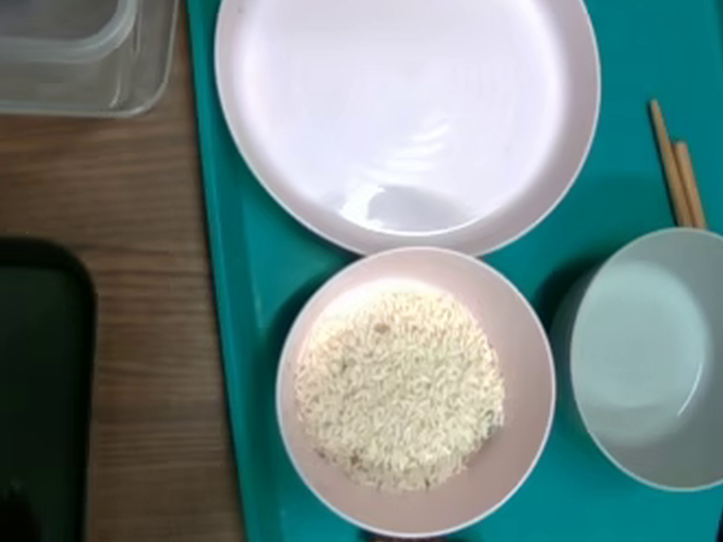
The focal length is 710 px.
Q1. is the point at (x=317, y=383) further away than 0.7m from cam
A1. no

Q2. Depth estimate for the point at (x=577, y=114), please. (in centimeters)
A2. approximately 35.4cm

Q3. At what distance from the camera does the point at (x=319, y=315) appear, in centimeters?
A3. approximately 32.3cm

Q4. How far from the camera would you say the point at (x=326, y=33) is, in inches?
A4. approximately 13.4in

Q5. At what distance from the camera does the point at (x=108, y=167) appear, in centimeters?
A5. approximately 32.2cm

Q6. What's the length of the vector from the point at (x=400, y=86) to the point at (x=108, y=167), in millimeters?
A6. approximately 143mm

